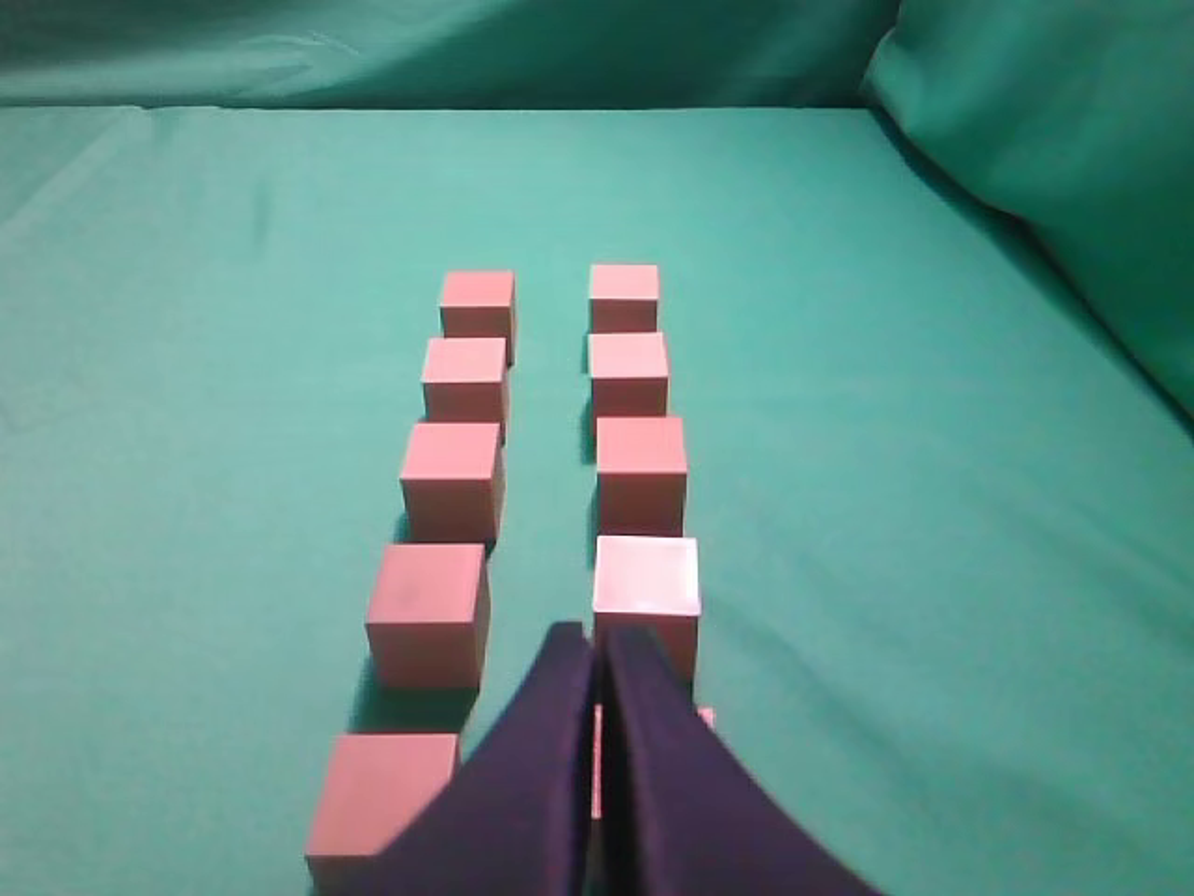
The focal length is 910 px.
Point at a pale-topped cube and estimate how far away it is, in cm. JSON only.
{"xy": [646, 594], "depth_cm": 25.6}
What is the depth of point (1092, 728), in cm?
25.6
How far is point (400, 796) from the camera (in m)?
0.207
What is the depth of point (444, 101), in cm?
68.1
